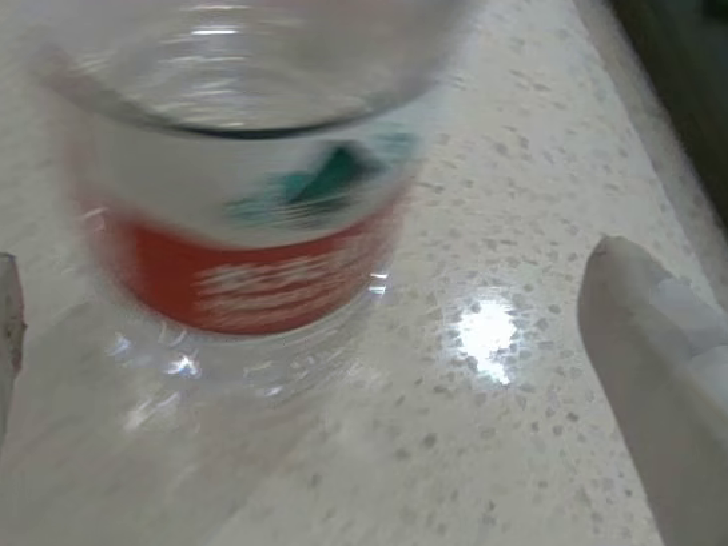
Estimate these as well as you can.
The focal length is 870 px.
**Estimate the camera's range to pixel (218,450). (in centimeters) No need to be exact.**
22 centimeters.

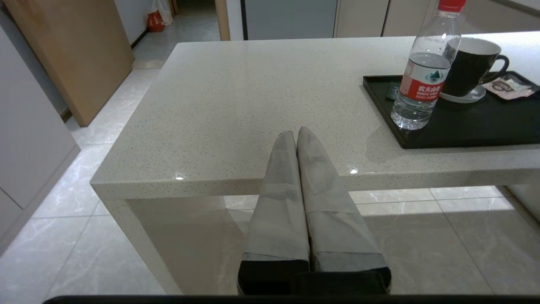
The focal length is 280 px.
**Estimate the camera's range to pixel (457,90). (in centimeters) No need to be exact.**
58 centimeters.

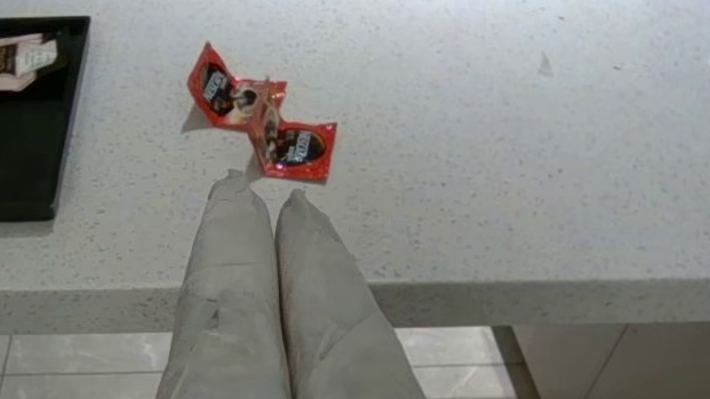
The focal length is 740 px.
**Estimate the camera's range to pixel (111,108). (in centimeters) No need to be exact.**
51 centimeters.

